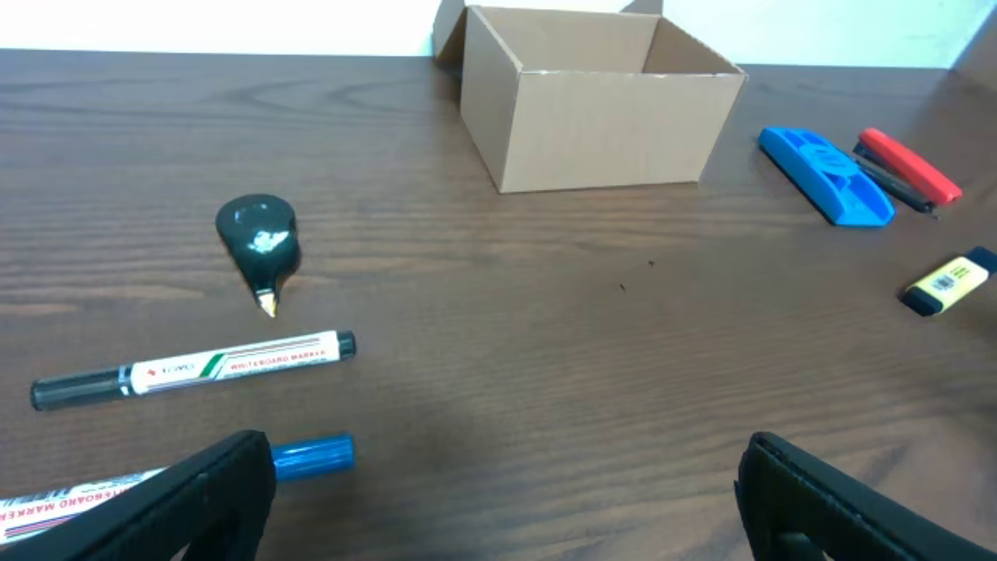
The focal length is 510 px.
Operator: Please report the distance between the lens and the box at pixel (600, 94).
Robot: ~35.3 centimeters
Operator: Work out how far the gripper fingertips are from the yellow highlighter.
Robot: ~40.5 centimeters
Operator: Which way should you move, and how far in each direction, so you point directly at the box?
Robot: right by 6.9 centimeters / up by 3.4 centimeters
